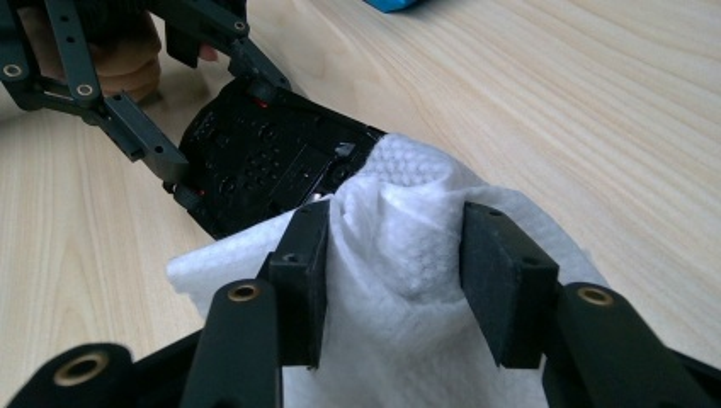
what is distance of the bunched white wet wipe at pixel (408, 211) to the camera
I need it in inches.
3.6 in
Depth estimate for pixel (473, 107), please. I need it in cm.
17.7 cm
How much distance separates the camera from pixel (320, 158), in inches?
5.6 in
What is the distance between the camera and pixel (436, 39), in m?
0.211 m
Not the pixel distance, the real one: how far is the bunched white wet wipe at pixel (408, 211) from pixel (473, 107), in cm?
10.5 cm
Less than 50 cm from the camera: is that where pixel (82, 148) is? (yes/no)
yes
